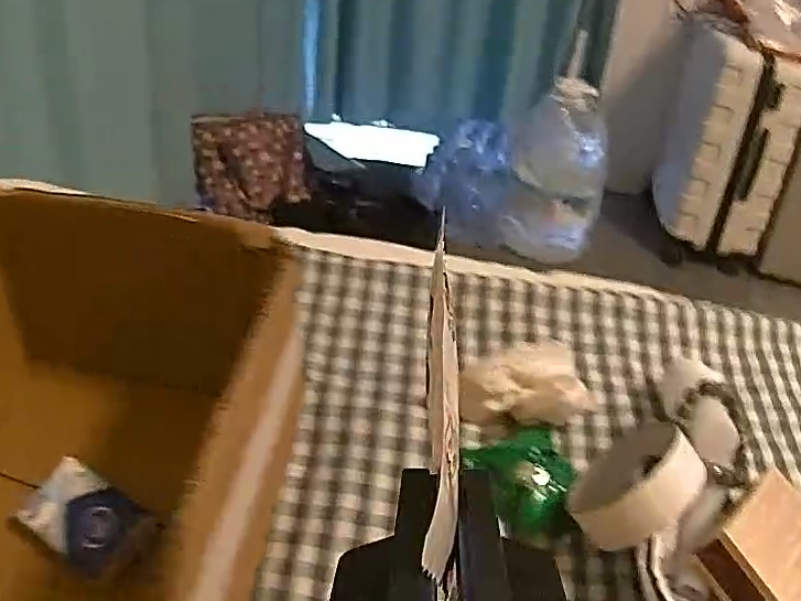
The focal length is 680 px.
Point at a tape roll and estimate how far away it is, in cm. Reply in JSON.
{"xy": [670, 470], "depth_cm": 32.5}
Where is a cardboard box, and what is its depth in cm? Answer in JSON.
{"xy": [45, 325], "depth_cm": 38.6}
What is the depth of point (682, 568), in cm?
32.2
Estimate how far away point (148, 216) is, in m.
0.33
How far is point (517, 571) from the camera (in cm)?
8.5
